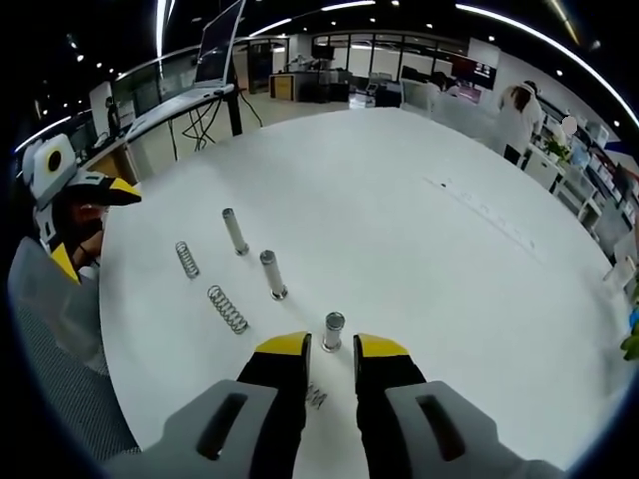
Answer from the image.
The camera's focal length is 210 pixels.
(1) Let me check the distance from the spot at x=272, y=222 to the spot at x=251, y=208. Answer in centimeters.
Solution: Roughly 4.5 cm.
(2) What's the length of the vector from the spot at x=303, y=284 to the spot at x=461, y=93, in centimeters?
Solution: Roughly 351.8 cm.
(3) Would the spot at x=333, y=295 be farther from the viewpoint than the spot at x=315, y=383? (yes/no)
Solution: Yes.
